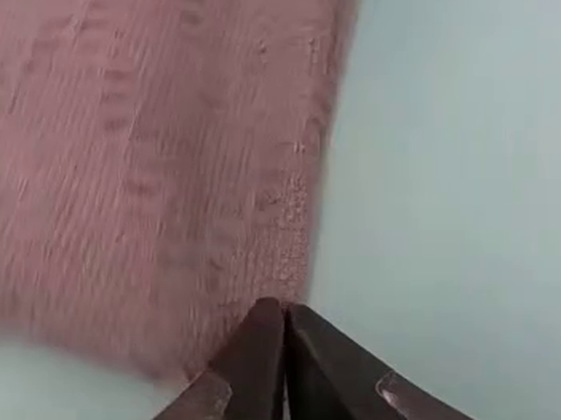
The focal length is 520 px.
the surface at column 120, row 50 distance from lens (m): 0.132
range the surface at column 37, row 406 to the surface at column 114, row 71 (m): 0.085
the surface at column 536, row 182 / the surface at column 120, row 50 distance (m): 0.108
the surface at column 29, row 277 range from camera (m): 0.117
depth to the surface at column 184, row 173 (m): 0.125
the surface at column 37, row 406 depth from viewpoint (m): 0.116
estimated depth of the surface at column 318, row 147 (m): 0.131
